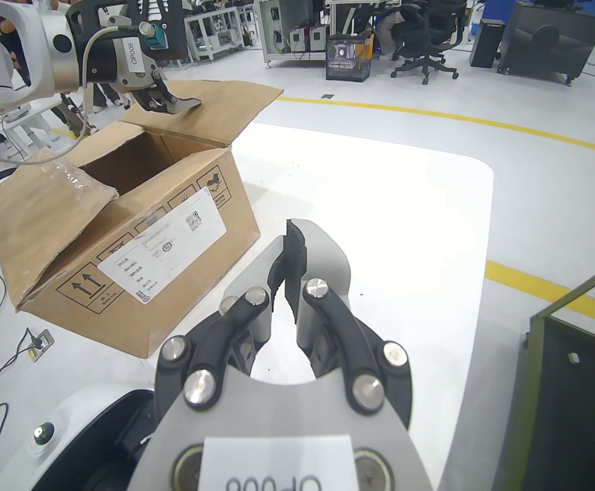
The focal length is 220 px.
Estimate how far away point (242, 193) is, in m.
0.303
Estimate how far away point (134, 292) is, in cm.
22.9
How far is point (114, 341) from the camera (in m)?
0.231
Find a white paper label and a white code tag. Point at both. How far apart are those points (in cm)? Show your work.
White paper label: pixel (163, 242), depth ≈ 23.5 cm
White code tag: pixel (132, 53), depth ≈ 23.0 cm
Difference in the image plane ≈ 21.3 cm
Depth difference = 23.5 - 23.0 = 0.5 cm
Straight-line distance = sqrt(difference in the image plane^2 + depth difference^2) = sqrt(21.3^2 + 0.5^2) = 21.3 cm
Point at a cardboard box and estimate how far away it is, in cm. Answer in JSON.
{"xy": [125, 325], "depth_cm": 23.6}
